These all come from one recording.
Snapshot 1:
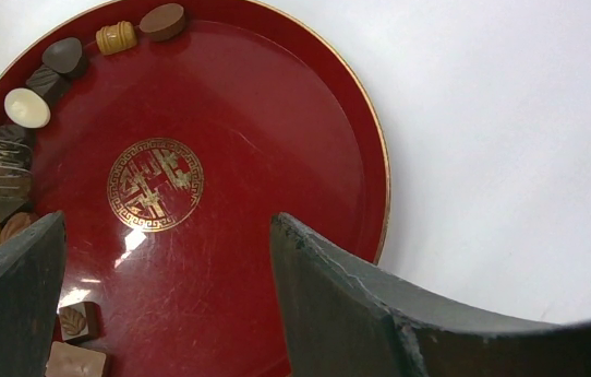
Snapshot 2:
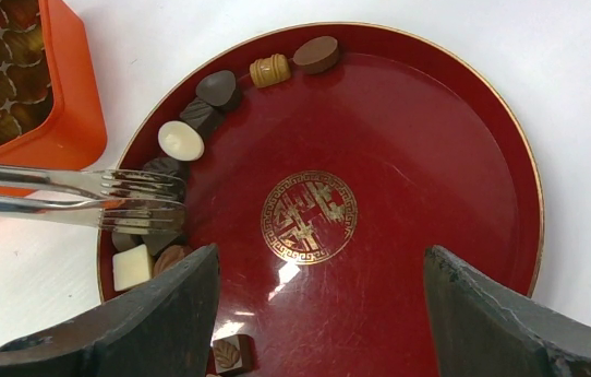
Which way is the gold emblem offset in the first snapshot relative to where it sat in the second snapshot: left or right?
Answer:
Left
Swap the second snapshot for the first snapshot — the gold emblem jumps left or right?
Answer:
Left
